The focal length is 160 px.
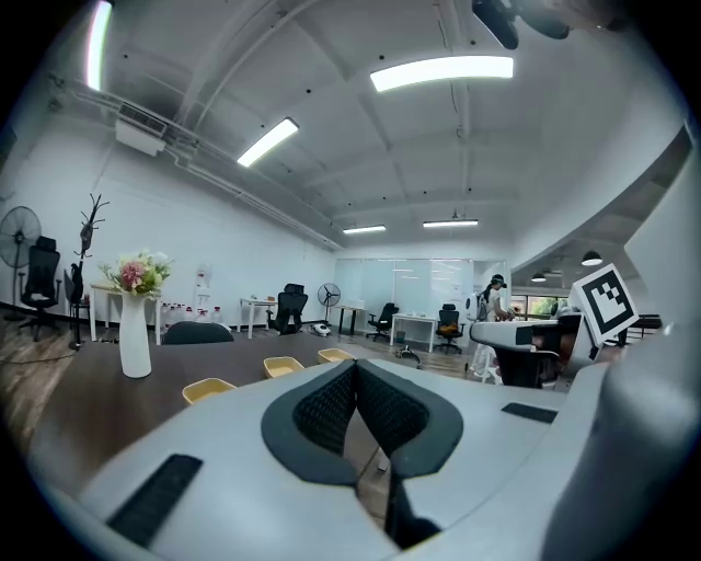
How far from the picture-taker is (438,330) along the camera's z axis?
356.3 cm

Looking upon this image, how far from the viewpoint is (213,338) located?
768 millimetres

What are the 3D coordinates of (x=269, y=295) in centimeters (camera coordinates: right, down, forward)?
(-191.6, 39.0, 366.4)

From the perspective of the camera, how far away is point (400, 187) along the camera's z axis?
3.518 metres

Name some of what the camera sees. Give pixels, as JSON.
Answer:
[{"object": "containers", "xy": [209, 388]}]

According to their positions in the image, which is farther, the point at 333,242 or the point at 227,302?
the point at 333,242

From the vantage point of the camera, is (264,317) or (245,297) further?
(264,317)

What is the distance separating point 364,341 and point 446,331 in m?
1.936

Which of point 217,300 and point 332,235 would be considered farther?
point 332,235

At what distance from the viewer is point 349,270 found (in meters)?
5.474

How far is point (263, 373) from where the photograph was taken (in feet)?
1.561

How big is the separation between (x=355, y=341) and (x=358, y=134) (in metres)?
4.083

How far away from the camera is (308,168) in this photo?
10.281ft

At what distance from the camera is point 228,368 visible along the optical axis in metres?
0.438

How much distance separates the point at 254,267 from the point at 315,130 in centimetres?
293.3

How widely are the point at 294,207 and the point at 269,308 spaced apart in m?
2.651

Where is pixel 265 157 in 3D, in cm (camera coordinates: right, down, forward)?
(-175.8, -249.8, 272.6)

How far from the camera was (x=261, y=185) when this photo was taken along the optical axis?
317.5 cm
